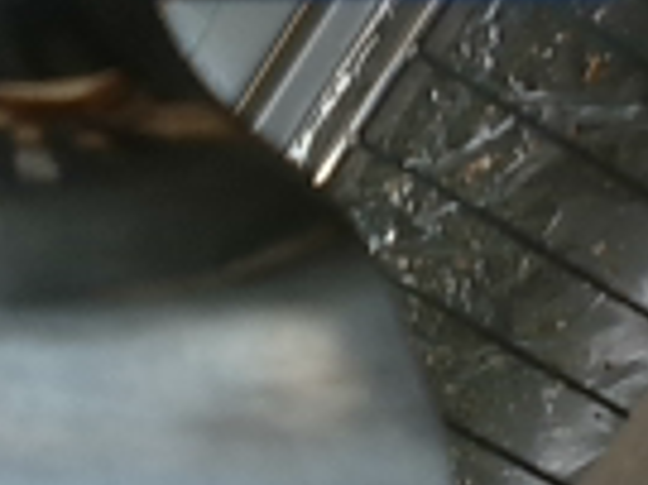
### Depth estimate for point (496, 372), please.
33.4 cm

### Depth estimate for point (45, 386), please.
7.8 cm

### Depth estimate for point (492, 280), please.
32.8 cm

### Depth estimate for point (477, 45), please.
30.9 cm

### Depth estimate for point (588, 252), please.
32.9 cm

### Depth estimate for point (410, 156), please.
31.5 cm

